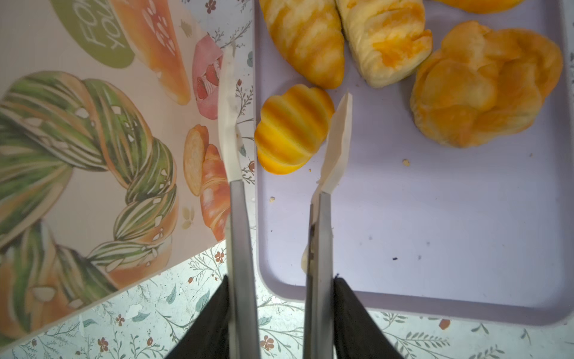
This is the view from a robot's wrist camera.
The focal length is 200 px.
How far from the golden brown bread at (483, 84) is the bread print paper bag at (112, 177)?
24.3 centimeters

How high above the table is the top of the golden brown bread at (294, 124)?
4.9 centimeters

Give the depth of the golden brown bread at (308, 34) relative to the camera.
18.4 centimeters

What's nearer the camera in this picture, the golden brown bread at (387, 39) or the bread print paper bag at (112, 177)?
the bread print paper bag

